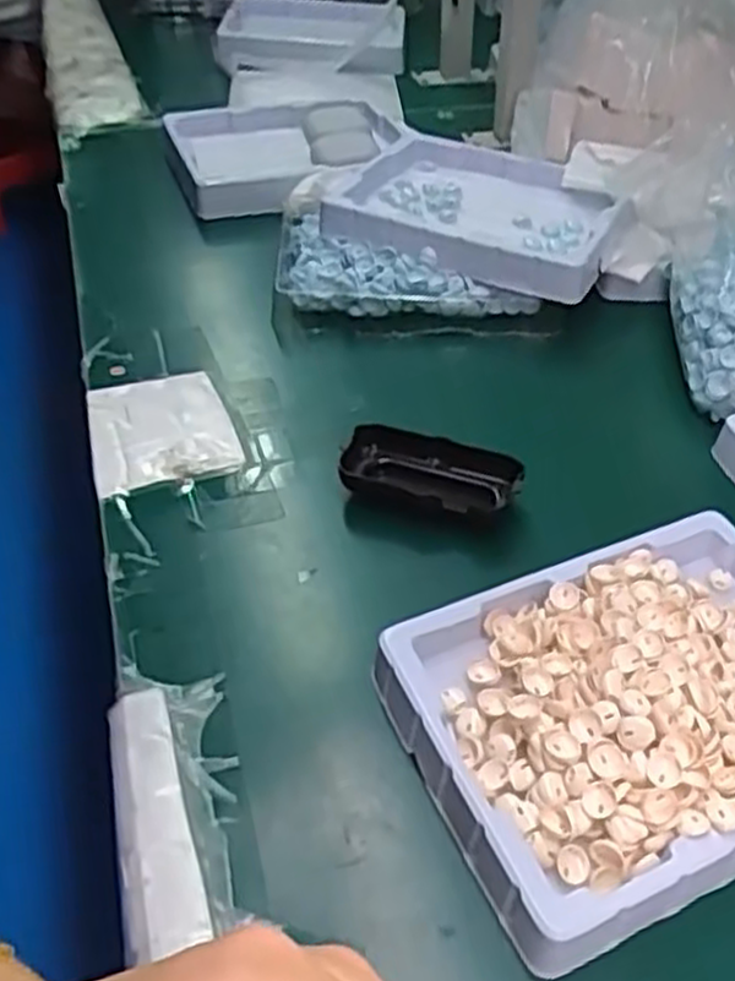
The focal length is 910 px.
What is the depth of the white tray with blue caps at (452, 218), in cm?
74.3
